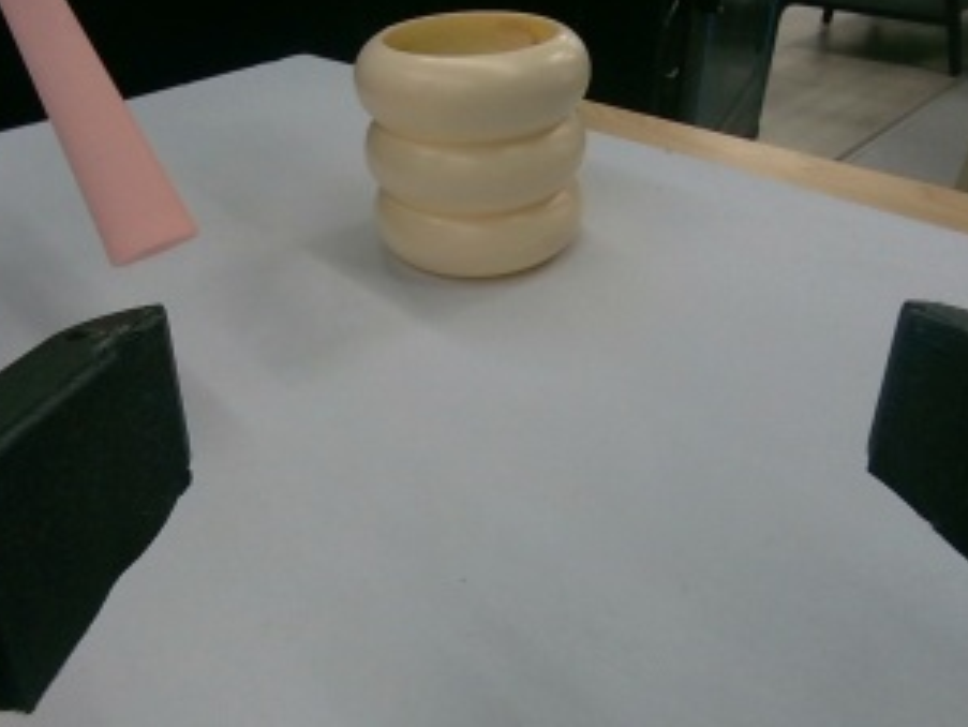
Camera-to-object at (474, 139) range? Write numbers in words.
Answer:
twenty-eight centimetres
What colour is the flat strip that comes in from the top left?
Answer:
The strip is pink.
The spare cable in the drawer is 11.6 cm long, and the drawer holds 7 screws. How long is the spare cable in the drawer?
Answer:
11.6 cm
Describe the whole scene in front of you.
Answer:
A stack of three rounded, cream-coloured rings stands on a pale grey-white surface, with a flat pink strip reaching in from the upper left. Your two dark gripper fingers show at the left and right edges. Beyond the surface there is a dark background, with a bit of floor visible at the upper right.
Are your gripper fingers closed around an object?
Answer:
No, your gripper fingers are apart with nothing held between them.
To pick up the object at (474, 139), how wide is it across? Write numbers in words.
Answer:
ten centimetres
